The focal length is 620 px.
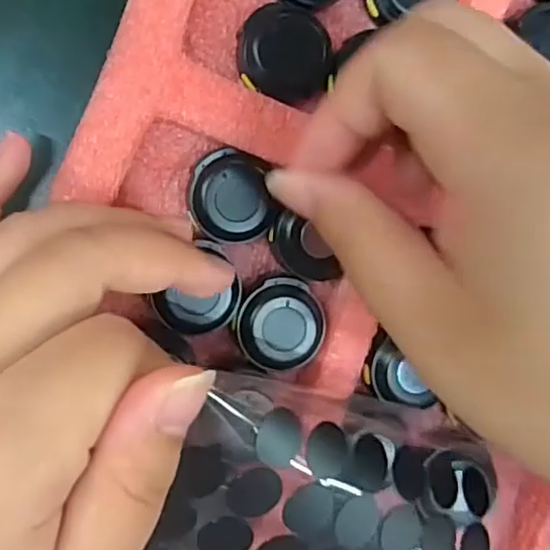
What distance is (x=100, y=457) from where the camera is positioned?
127 mm

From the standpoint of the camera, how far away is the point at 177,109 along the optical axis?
183 millimetres

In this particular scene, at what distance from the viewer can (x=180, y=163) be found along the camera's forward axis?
201 millimetres

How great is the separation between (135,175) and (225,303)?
5.1cm

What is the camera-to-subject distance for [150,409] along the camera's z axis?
0.127 metres

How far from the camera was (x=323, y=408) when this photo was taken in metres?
0.217

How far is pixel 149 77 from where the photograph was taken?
0.580 ft

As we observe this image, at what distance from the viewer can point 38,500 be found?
0.117 meters

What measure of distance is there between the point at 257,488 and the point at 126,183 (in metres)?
0.099

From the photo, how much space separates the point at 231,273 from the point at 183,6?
82 millimetres

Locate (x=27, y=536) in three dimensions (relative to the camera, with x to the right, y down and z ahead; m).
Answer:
(-0.047, 0.048, 0.117)

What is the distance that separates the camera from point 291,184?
16.7 centimetres

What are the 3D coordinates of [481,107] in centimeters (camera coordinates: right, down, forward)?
(4.1, -3.4, 12.9)

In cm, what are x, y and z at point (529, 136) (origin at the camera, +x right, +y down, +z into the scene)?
(4.8, -2.7, 12.6)

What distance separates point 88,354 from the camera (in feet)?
0.416
